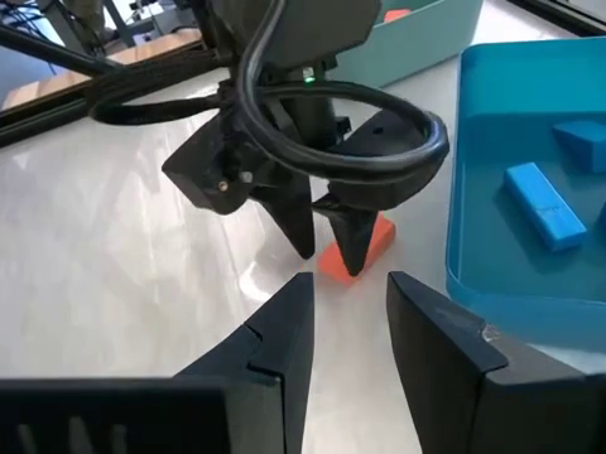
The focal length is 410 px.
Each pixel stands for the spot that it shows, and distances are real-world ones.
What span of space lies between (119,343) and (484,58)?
1.249ft

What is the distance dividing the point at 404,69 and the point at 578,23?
20.0 centimetres

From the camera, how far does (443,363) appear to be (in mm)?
71

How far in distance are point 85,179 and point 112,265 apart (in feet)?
0.49

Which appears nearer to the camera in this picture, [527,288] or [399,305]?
[399,305]

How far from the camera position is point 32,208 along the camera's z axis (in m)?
0.46

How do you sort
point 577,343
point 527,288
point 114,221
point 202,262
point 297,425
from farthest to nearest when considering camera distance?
point 114,221
point 202,262
point 527,288
point 577,343
point 297,425

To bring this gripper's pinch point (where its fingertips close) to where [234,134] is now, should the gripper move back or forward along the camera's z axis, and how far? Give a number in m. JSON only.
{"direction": "forward", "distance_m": 0.104}

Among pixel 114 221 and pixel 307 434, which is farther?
pixel 114 221

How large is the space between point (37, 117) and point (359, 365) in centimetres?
54.3

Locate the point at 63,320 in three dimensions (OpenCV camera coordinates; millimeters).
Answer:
(-195, 77, 343)

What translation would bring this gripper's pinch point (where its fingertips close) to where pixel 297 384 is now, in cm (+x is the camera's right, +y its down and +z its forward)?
(-1.6, 0.9, -3.7)

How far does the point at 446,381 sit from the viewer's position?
0.07 metres

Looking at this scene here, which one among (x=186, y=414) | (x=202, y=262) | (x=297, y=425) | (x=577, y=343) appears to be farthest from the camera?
(x=202, y=262)

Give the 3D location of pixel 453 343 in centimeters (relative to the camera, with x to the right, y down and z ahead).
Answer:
(2.5, 1.9, 6.7)

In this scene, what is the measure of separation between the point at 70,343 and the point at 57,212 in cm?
17.3

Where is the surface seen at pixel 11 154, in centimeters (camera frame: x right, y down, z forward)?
(-37.5, -9.4, 54.3)

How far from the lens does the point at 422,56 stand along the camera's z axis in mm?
430

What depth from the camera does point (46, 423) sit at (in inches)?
1.40

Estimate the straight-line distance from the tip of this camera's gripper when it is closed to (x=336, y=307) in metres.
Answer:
0.19

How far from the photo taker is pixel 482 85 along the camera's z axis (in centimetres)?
36.7

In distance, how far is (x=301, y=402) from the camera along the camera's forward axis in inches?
3.10

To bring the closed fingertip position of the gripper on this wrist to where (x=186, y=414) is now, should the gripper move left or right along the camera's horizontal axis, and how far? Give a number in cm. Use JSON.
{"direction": "left", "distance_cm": 2.5}

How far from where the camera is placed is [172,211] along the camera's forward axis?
40.0 centimetres

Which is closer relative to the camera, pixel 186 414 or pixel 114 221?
pixel 186 414

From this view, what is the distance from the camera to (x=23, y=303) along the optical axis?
0.37 metres
